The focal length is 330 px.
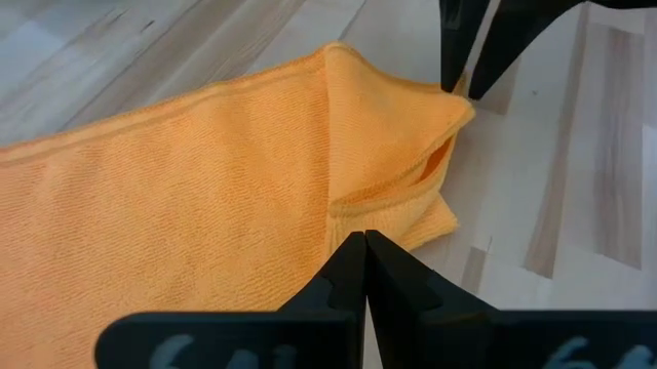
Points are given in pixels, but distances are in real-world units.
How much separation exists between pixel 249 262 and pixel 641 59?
1.084ft

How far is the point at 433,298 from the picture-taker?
2.43 inches

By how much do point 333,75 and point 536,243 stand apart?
15.6 centimetres

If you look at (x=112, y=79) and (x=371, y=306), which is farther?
(x=112, y=79)

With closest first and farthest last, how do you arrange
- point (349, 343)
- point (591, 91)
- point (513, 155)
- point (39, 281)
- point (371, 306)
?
point (349, 343) → point (371, 306) → point (39, 281) → point (513, 155) → point (591, 91)

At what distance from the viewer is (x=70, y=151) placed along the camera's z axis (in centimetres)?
20.1

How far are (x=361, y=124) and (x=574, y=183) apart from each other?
0.138 m

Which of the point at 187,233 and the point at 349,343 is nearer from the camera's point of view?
the point at 349,343

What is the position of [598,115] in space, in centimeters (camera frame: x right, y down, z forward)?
(18.8, -5.1, 23.1)

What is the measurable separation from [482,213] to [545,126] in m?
0.088

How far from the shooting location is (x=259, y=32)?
258mm

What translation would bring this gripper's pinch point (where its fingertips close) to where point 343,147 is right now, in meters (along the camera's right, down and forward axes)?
(-0.003, -0.042, 0.078)

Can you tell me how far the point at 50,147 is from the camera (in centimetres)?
20.2

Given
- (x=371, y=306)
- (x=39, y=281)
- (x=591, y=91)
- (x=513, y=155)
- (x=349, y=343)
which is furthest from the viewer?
(x=591, y=91)

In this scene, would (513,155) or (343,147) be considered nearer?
(343,147)

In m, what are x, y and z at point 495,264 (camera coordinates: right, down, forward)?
(0.088, 0.041, 0.179)

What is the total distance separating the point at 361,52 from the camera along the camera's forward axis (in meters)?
0.251

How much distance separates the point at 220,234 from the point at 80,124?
0.125 m

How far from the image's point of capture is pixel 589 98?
238mm

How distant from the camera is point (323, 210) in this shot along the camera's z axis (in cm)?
18.7

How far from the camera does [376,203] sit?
16.0cm

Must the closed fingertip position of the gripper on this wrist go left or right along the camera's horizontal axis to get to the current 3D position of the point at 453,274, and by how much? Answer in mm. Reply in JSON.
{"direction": "right", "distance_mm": 54}

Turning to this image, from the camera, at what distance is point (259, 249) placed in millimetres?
177

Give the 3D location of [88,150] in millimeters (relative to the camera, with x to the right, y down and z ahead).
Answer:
(-149, -23, 202)

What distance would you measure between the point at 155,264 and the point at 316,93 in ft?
0.471

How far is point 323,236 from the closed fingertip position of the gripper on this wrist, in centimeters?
7.2

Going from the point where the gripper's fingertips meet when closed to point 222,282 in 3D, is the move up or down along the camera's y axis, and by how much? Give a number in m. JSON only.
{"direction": "down", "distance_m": 0.029}
